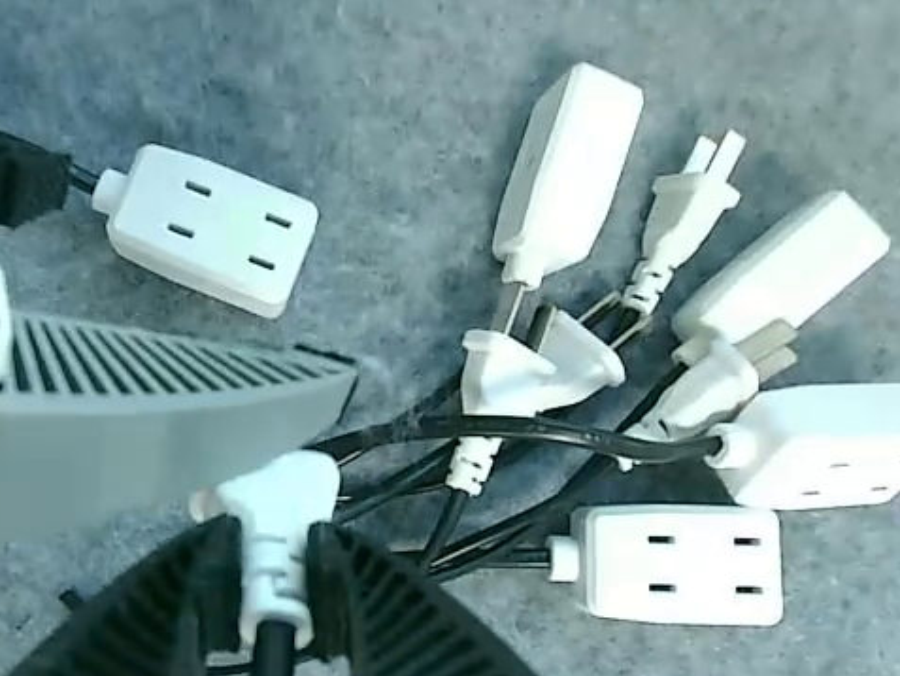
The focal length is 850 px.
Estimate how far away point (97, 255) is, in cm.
23.7
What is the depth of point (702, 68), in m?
0.246
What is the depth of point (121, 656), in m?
0.097
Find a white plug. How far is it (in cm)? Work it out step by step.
Position in the image: (197, 223)
Edges: (99, 184), (301, 264)
Size in the image = sqrt((301 - 99)^2 + (264 - 184)^2) = 217 px
Real size ≈ 5.6 cm
Depth = focal length * real size / size in the image = 850 * 5.6 / 217 = 21.9 cm
